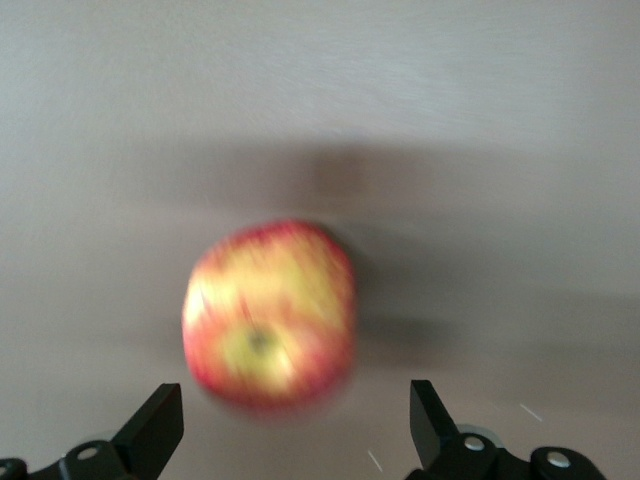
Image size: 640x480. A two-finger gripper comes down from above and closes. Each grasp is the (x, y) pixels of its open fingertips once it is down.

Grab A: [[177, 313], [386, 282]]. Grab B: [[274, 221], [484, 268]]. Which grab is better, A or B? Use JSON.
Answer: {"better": "A", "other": "slips"}

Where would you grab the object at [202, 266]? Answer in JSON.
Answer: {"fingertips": [[178, 266], [377, 349]]}

